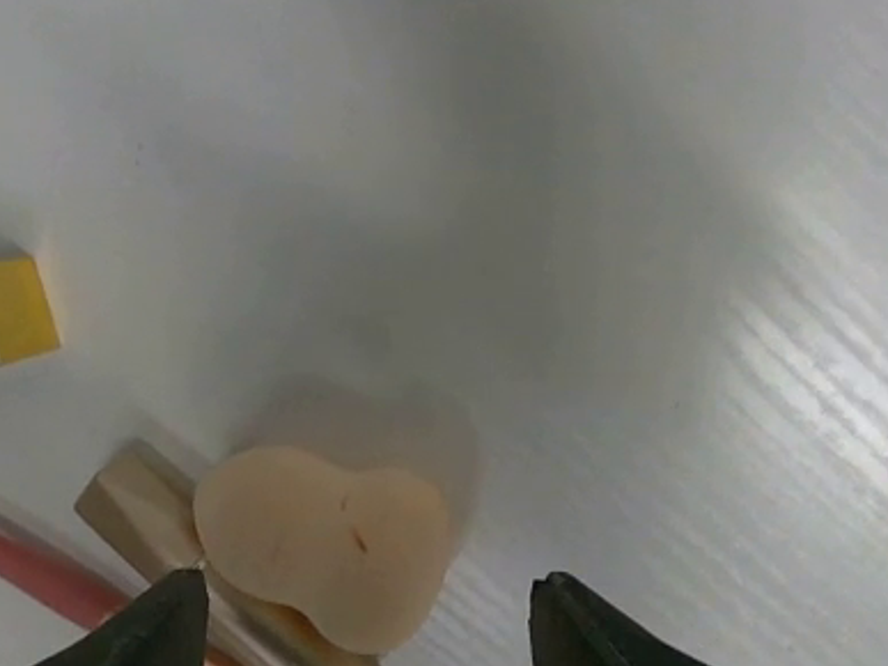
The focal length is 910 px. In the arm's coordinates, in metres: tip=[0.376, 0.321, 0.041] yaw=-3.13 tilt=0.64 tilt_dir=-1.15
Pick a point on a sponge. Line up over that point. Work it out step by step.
Sponge: at (322, 545)
Going straight down, the gripper lands at: (408, 531)
Offset right in the picture ~ -0.017 m
Offset up in the picture ~ -0.004 m
Picture right, in the arm's axes = (cos(yaw), sin(yaw)) = (cos(-3.13), sin(-3.13)) = (-1.000, -0.012)
Picture up, in the arm's axes = (-sin(yaw), cos(yaw)) = (0.012, -1.000)
Move = offset right * picture right + offset up * picture up = -0.017 * (-1.000, -0.012) + (-0.004) * (0.012, -1.000) = (0.017, 0.004) m
New position = tip + move = (0.376, 0.321) + (0.017, 0.004) = (0.393, 0.325) m
Length of the move = sqrt(0.017**2 + 0.004**2) = 0.017 m
Lined up already (within 0.02 m)? 0.017 < 0.02, so yes
